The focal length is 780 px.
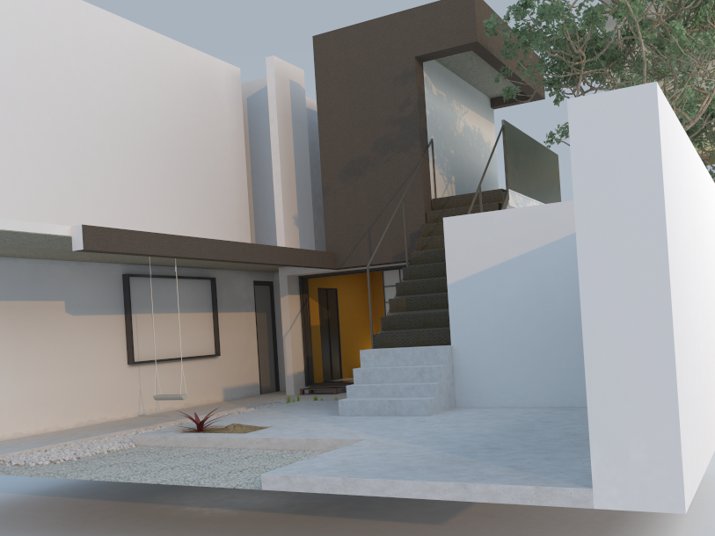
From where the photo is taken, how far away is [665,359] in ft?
13.9

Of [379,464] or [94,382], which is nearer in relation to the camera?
[379,464]

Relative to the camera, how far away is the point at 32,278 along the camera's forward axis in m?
9.64

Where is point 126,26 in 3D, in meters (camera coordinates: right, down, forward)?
(-3.39, -3.52, 11.60)

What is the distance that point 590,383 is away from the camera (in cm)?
442

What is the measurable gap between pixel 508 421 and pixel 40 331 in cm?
590

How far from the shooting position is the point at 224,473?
6.24m

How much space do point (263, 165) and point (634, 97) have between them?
1069 centimetres

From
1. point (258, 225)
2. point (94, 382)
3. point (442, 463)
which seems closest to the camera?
point (442, 463)

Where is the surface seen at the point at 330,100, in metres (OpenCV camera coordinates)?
(-0.43, -2.65, 12.55)

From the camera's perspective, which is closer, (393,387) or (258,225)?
(393,387)

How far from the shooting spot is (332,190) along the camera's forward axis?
12464 millimetres

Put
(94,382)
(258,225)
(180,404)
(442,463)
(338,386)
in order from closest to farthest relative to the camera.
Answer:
(442,463)
(94,382)
(180,404)
(338,386)
(258,225)

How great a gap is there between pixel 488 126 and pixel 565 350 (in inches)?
282

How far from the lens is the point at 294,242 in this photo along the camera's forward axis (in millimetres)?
13496

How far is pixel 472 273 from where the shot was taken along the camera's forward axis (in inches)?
356

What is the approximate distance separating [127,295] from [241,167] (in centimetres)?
375

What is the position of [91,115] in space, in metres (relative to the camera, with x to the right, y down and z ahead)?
(-3.66, -2.09, 10.80)

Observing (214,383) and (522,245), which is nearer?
(522,245)

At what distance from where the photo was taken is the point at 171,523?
23.9ft

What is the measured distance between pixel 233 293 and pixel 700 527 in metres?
8.74

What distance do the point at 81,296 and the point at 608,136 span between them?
783 centimetres

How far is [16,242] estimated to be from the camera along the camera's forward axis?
8164 millimetres
